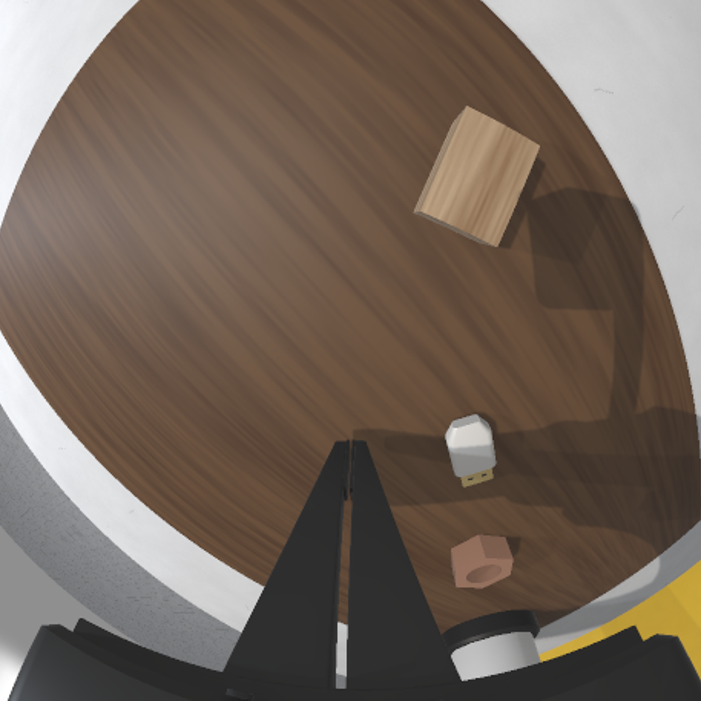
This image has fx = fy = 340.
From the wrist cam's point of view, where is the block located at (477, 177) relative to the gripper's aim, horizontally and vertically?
Right 3.9 cm, up 9.5 cm
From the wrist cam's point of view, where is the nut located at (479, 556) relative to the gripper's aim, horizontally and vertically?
Right 6.2 cm, down 7.6 cm
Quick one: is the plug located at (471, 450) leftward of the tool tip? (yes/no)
No
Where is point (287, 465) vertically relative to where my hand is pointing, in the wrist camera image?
Down 1.9 cm
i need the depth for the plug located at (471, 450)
12.6 cm
